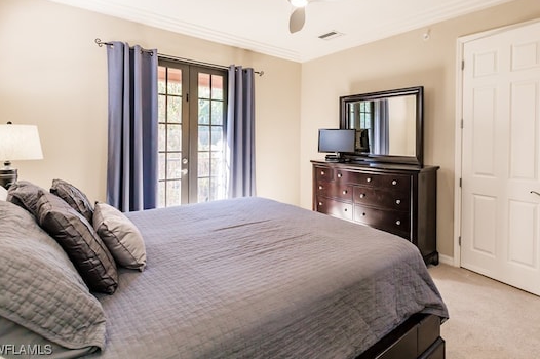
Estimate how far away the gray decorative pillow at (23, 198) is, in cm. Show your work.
Opposite edges: (8, 189), (38, 203)
Physical size ~ 15.5 cm
Apparent size = sqrt((38 - 8)**2 + (203 - 189)**2) = 33 px
Focal length ~ 300 px
Depth = focal length * physical size / apparent size = 300 * 15.5 / 33 = 140.9 cm
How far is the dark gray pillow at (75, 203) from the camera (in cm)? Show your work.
Opposite edges: (52, 180), (93, 214)
Physical size ~ 29.6 cm
Apparent size = sqrt((93 - 52)**2 + (214 - 180)**2) = 53 px
Depth = focal length * physical size / apparent size = 300 * 29.6 / 53 = 167.5 cm
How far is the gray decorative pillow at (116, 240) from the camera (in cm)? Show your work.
Opposite edges: (98, 202), (142, 269)
Physical size ~ 39.2 cm
Apparent size = sqrt((142 - 98)**2 + (269 - 202)**2) = 80 px
Depth = focal length * physical size / apparent size = 300 * 39.2 / 80 = 147.0 cm
